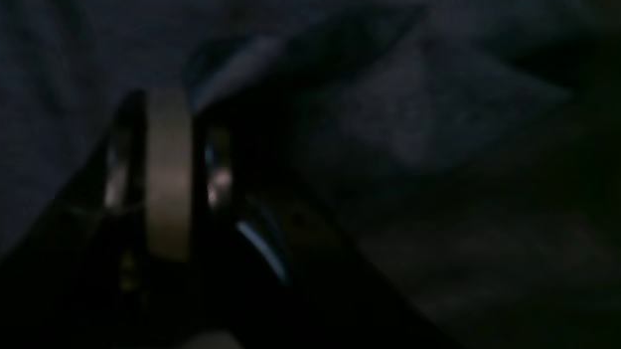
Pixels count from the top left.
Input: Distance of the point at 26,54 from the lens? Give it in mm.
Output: approx. 160 mm
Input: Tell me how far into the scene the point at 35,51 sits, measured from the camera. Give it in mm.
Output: approx. 159 mm
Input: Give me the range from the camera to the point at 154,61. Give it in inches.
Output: approx. 6.3 in
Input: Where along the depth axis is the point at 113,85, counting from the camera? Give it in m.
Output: approx. 0.162 m
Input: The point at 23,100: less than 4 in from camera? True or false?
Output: false
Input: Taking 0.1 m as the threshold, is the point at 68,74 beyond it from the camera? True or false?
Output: true
